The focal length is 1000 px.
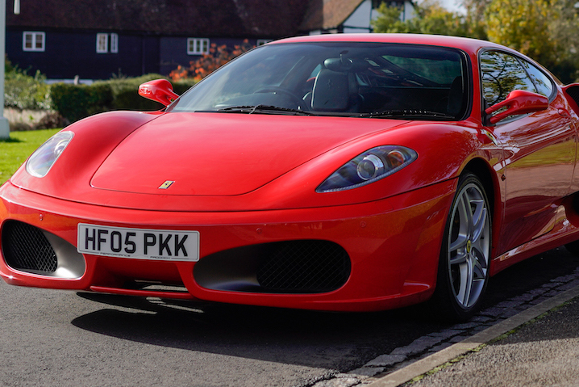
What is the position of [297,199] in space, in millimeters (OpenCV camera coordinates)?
(32, 27, 4224)

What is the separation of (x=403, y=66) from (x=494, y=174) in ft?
2.73

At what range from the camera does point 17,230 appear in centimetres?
477

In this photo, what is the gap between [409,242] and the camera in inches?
170

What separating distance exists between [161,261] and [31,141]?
17.9 metres

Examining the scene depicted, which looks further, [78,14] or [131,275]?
[78,14]

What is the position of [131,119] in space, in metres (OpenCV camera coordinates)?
(-0.83, -0.38, 5.25)

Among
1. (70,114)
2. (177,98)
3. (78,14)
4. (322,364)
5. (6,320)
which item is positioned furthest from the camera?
(78,14)

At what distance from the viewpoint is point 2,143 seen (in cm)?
2051

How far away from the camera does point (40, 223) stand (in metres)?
4.52

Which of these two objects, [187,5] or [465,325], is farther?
[187,5]

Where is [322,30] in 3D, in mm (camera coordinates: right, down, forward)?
(2060, -10272, 63172)

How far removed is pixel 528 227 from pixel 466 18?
49.0 meters

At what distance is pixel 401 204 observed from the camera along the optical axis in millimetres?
4275

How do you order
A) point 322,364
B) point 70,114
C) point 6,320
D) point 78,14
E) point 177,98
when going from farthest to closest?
point 78,14 > point 70,114 > point 177,98 > point 6,320 > point 322,364

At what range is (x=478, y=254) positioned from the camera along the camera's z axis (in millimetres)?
4970

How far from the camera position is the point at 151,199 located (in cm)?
435

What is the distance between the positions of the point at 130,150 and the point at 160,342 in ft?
3.20

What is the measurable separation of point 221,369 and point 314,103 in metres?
1.78

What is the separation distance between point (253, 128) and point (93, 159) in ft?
2.56

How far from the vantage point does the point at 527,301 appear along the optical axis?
213 inches

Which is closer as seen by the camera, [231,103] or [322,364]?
[322,364]

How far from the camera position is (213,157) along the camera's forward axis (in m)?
4.61
